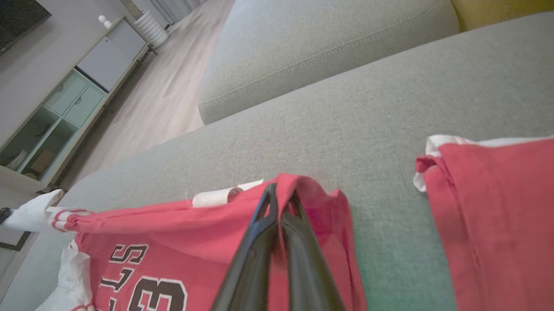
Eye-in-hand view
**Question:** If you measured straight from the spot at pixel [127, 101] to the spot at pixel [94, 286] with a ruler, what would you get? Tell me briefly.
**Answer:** Roughly 2.41 meters in a straight line.

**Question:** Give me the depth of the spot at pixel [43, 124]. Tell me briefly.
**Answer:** 1.57 meters from the camera.

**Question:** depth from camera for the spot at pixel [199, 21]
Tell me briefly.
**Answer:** Somewhere near 2.46 meters.

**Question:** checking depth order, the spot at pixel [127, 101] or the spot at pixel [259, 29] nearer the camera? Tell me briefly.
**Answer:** the spot at pixel [259, 29]

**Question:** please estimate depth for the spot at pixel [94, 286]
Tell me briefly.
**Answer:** I'd say 0.24 meters.

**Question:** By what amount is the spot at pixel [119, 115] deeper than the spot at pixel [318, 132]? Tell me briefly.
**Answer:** 1.77 meters farther.

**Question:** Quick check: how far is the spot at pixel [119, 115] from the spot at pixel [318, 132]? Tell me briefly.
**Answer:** 2.40 meters

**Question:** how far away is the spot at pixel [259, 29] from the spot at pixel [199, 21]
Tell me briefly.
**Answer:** 2.61 meters

